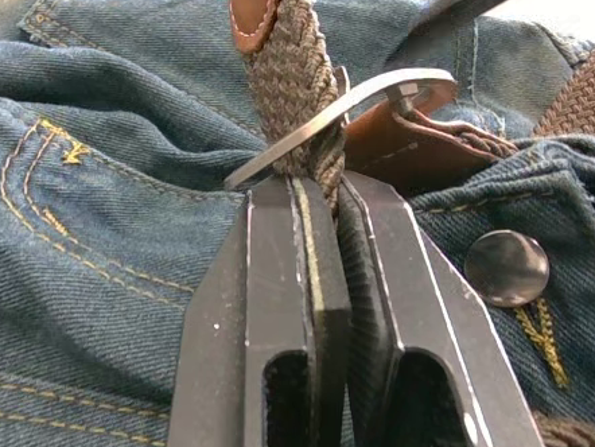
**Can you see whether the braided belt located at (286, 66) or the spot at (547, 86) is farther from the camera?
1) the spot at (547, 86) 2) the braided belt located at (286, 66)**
1

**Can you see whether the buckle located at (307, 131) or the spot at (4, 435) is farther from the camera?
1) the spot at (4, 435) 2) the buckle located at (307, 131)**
1

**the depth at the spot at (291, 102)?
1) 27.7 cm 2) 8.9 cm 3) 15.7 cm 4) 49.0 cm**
2

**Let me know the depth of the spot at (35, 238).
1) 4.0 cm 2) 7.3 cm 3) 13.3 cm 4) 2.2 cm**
3

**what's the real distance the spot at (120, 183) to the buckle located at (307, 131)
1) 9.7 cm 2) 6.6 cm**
1

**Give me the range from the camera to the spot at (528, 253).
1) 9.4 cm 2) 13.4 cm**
1

